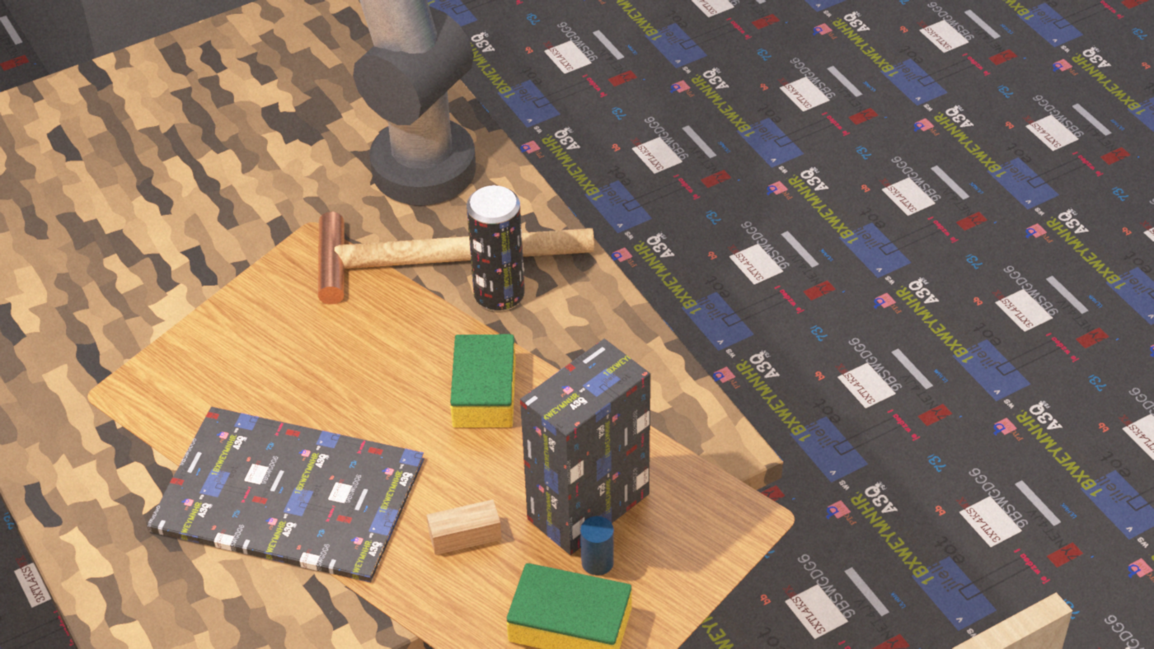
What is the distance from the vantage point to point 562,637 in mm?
1799

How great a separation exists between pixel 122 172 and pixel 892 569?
108.1cm

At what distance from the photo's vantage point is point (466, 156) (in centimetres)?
221.5

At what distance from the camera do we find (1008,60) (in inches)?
129.25

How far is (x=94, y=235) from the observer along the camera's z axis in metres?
2.19

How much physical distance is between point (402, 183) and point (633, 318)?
11.79 inches

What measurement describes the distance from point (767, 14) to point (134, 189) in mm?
1433

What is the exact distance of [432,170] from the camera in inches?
86.60

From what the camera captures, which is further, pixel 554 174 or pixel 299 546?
pixel 554 174

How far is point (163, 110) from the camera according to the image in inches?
91.61

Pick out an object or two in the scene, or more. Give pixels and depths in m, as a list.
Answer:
- sponge (568, 610): 1.807 m
- book (288, 493): 1.935 m

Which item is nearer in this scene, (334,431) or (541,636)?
(541,636)

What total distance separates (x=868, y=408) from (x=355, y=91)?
2.878ft

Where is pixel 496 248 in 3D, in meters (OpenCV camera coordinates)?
(-0.080, -0.076, 2.034)

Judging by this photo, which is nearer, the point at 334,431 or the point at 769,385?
the point at 334,431

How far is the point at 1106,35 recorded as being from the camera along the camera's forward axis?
10.894 feet

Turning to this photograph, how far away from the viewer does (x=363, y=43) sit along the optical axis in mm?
2402

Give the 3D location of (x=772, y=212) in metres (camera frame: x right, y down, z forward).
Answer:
(0.292, -0.166, 3.056)
